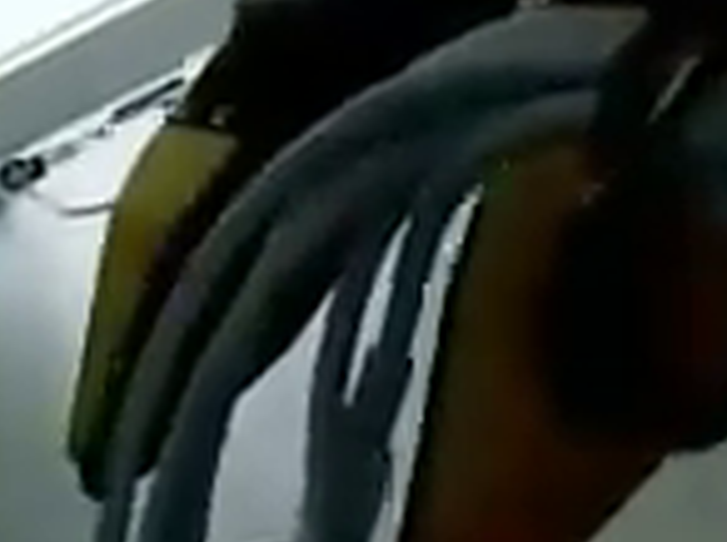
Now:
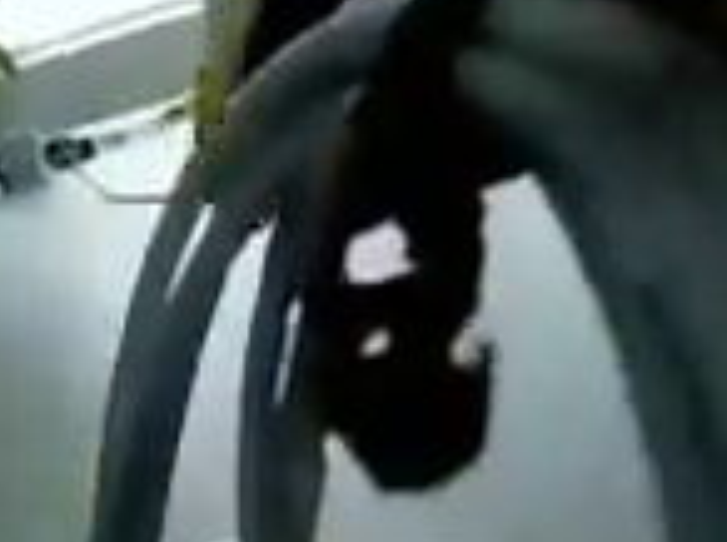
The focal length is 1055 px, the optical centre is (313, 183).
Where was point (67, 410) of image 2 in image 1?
[48, 429]
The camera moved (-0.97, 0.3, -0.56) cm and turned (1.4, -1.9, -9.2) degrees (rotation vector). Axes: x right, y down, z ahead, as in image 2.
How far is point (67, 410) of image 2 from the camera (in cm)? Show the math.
In image 1: (48, 429)
Lens distortion: too large to triangulate
Depth by eye ≈ 41.3 cm
